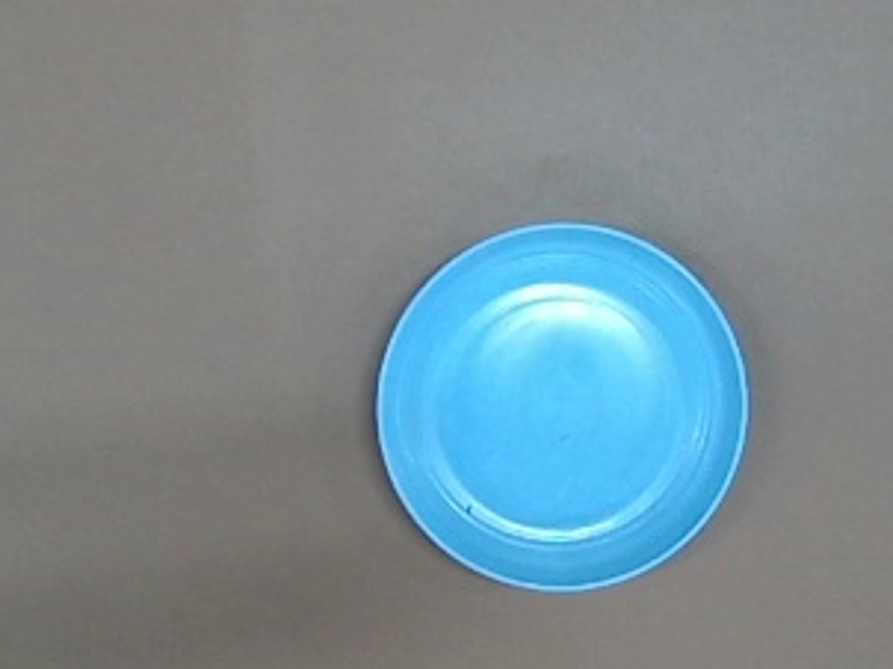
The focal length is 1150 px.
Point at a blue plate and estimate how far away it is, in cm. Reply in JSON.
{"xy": [563, 398], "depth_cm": 62.9}
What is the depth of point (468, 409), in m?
0.629
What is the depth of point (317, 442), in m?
0.634
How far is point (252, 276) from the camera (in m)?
0.624
